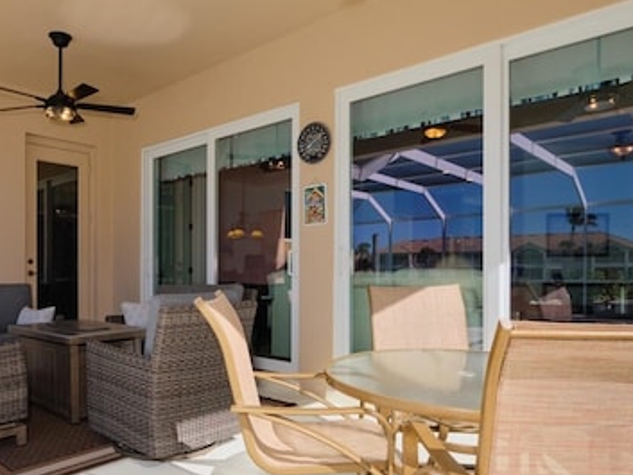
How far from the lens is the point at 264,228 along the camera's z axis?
4874 millimetres

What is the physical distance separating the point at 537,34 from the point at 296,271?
239 cm

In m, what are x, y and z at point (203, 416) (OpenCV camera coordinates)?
(-0.69, 1.07, 2.97)

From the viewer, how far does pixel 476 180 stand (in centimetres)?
356

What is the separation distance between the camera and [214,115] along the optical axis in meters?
5.11

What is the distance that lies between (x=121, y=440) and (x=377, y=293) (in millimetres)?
1739

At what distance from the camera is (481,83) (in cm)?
356

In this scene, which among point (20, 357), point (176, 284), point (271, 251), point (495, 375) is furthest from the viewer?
point (176, 284)

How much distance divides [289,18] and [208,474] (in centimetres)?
345

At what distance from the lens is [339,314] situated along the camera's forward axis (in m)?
4.11

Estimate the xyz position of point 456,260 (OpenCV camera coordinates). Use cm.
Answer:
(92, 16, 365)

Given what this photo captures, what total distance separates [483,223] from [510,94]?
0.84 m

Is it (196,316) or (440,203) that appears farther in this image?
(440,203)

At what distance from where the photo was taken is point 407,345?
281cm

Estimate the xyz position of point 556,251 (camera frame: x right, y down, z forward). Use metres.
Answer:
(1.41, 0.09, 3.30)

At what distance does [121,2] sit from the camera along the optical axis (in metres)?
3.70

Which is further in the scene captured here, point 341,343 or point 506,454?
point 341,343

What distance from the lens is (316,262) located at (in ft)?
14.0

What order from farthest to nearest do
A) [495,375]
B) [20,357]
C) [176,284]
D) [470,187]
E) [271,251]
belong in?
[176,284] > [271,251] > [470,187] > [20,357] > [495,375]

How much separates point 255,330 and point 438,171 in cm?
225

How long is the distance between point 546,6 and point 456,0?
58cm

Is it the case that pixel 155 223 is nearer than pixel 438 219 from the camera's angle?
No

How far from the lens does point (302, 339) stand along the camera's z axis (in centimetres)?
432
